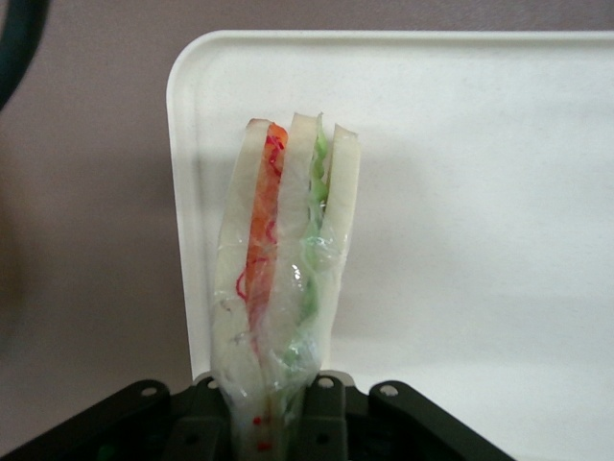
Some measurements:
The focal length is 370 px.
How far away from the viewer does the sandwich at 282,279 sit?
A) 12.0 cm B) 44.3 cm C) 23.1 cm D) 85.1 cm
A
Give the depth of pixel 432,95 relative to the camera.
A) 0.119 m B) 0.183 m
B
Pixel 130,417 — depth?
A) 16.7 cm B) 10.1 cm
B
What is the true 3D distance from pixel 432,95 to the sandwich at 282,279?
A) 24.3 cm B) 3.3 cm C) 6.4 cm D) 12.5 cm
D
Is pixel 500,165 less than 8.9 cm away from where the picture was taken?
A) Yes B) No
B
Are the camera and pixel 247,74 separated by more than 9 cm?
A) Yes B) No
A
